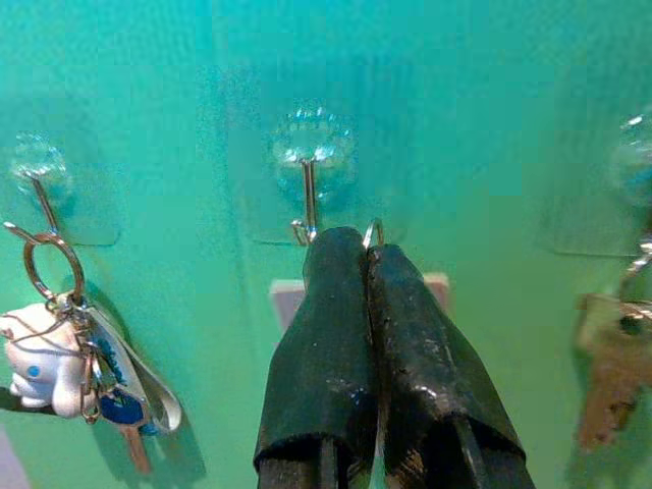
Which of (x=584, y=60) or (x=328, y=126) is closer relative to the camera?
(x=584, y=60)

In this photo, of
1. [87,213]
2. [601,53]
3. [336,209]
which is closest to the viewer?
[601,53]

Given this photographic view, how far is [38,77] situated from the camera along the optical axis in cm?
13.3

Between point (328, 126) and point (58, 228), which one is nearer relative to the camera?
point (328, 126)

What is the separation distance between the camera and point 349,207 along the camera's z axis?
0.126 meters

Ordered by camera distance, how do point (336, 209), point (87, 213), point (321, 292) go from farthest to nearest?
point (87, 213) > point (336, 209) > point (321, 292)

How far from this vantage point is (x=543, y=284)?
123 mm

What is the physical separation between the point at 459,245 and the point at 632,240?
45mm

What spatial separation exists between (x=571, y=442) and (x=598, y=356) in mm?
42

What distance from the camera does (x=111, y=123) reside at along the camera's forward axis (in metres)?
0.133

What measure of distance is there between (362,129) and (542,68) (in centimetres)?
4.6

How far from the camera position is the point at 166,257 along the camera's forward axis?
14.9cm

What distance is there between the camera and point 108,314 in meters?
0.167

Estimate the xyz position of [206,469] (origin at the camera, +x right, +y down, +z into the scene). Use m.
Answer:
(-0.055, 0.105, 0.190)

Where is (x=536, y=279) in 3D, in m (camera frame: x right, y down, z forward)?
(0.063, 0.011, 0.122)

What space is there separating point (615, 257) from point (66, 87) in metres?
0.173

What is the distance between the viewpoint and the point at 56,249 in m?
0.159

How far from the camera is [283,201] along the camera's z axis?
0.130 m

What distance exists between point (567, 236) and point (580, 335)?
3.3cm

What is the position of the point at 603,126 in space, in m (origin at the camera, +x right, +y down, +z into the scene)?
(0.068, -0.028, 0.101)

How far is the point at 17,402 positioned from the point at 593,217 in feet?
0.866

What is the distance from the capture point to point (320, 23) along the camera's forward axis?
0.352ft

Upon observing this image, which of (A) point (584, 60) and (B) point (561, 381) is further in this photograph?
(B) point (561, 381)
